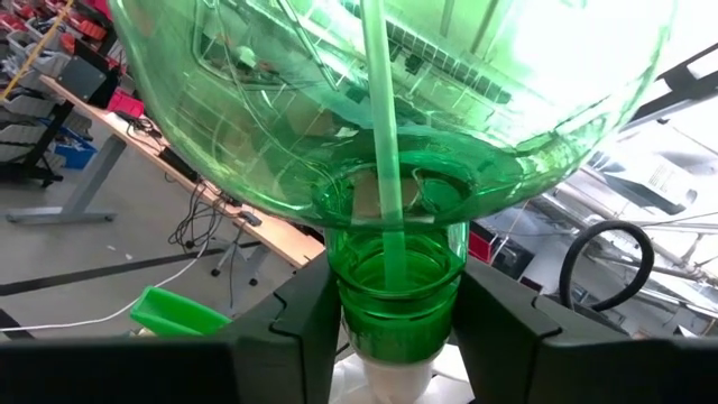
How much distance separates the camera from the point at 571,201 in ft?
14.85

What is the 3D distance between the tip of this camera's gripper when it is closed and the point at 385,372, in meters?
0.03

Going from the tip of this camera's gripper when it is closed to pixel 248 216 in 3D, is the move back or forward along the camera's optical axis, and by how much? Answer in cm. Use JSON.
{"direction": "forward", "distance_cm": 189.6}

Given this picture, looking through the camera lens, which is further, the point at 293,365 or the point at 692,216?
the point at 692,216

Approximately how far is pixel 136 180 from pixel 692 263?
592.1cm

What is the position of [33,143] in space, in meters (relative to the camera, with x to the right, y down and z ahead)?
(-2.094, -0.396, 2.287)

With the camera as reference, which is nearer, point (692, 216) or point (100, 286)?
point (100, 286)

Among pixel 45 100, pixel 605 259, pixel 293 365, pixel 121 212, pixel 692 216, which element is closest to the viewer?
pixel 293 365

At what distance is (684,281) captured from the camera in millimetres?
4214

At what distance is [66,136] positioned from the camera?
9.343 ft

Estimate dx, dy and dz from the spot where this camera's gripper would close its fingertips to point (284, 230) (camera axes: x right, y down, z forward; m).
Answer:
(-0.483, 0.136, 2.108)

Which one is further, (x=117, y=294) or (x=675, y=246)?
(x=675, y=246)

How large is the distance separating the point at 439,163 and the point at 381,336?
0.04m

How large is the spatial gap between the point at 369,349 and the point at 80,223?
2.99 m

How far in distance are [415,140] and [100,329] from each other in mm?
2207

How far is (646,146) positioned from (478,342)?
4.29 meters

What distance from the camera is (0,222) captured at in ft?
6.44

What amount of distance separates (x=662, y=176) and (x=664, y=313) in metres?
2.00

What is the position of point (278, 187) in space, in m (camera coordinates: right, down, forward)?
(-0.017, -0.004, 0.075)

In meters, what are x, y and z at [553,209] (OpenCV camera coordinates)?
(2.428, 0.051, 4.579)

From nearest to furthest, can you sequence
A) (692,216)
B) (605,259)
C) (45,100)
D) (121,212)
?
(45,100)
(121,212)
(692,216)
(605,259)

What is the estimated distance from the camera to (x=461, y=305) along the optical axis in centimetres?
8.9

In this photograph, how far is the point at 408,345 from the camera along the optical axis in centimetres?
8.8

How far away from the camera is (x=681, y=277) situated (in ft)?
13.73

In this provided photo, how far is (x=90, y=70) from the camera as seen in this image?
201.8cm

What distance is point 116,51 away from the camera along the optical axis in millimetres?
2260

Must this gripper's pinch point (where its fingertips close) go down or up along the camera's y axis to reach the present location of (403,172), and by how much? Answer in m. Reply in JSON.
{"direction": "up", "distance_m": 0.026}
